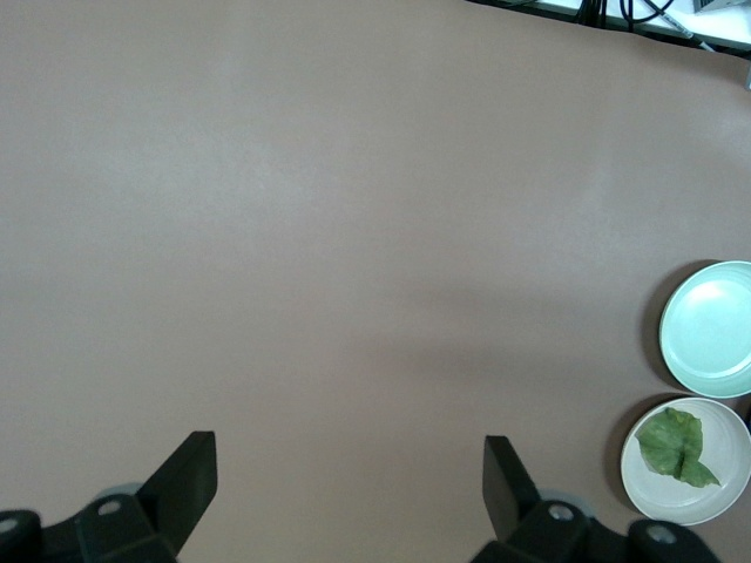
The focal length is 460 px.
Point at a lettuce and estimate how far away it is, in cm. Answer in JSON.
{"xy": [678, 443], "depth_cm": 66.6}
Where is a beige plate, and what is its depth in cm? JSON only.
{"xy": [716, 492], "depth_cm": 68.3}
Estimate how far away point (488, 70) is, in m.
0.615
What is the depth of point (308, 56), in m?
0.601
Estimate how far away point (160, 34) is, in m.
0.588
